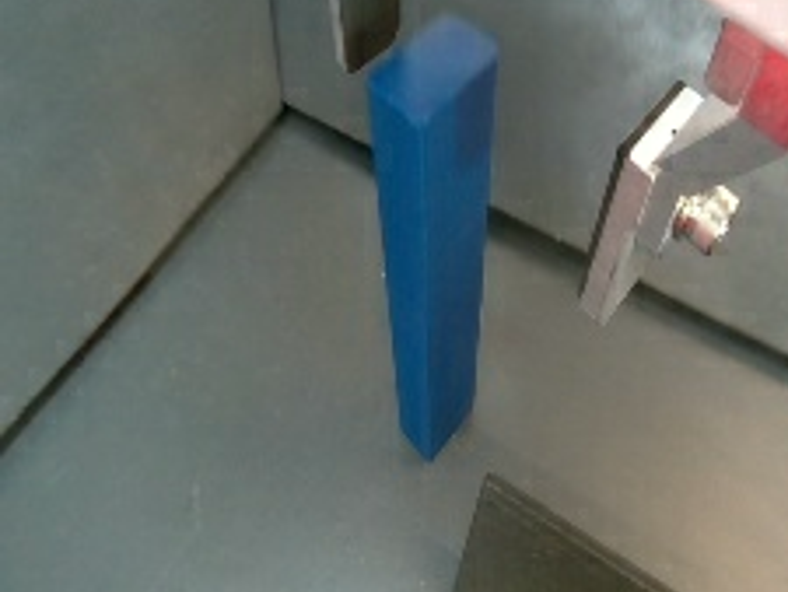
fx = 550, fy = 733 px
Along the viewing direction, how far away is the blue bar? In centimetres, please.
13.9 cm
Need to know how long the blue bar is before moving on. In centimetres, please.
14.6 cm
